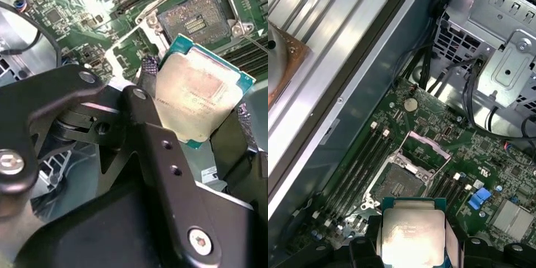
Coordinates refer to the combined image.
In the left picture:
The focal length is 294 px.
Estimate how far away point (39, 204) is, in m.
0.329
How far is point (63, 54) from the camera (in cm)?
31.4
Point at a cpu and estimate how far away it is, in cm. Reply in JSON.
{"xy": [200, 92], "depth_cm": 14.2}
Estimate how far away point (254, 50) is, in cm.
30.4
